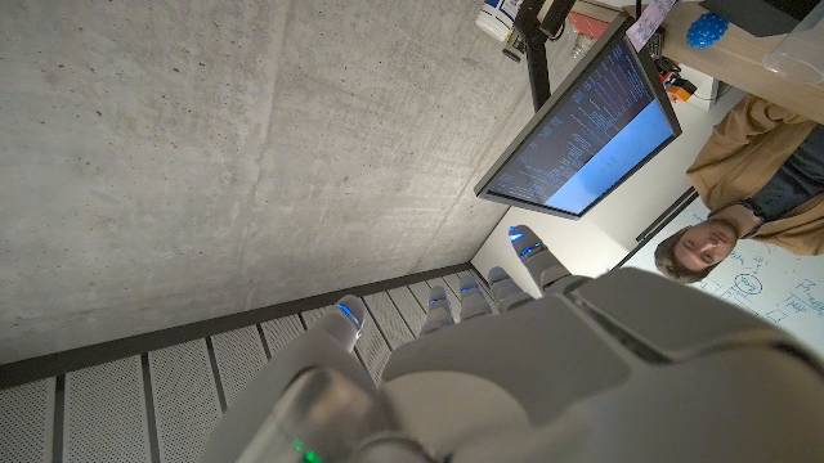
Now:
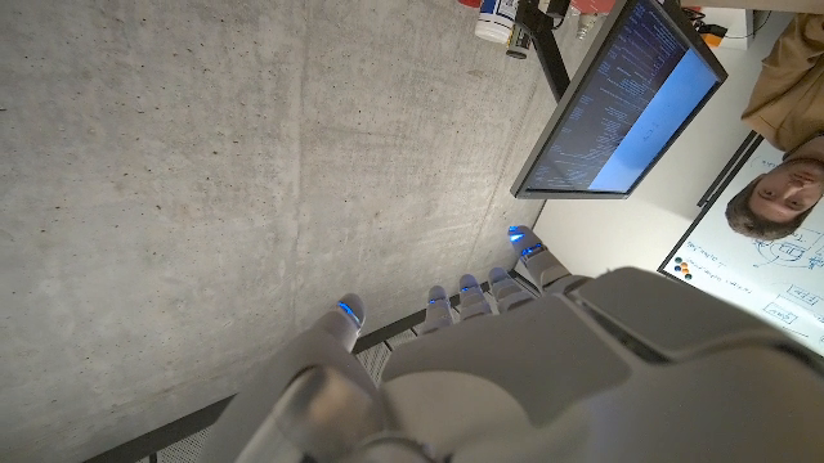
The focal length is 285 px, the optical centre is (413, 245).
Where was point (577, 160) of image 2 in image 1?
[539, 175]
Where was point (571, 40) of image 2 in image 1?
[566, 56]
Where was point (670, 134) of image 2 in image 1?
[624, 171]
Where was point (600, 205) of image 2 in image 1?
[555, 221]
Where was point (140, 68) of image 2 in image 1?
out of view
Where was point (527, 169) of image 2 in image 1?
[492, 172]
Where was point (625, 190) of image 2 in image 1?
[577, 212]
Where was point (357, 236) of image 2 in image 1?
[322, 195]
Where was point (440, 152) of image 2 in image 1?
[421, 132]
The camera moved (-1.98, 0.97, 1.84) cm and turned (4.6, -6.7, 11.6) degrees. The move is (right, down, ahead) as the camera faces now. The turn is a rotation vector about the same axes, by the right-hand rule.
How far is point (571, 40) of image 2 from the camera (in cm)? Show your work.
Same point in image 1: (566, 56)
Lens distortion: small, but non-square pixels can throw off triangulation
Estimated depth ≈ 134.5 cm
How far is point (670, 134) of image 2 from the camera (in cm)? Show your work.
Same point in image 1: (624, 171)
Lens distortion: small, but non-square pixels can throw off triangulation
Estimated depth ≈ 84.5 cm
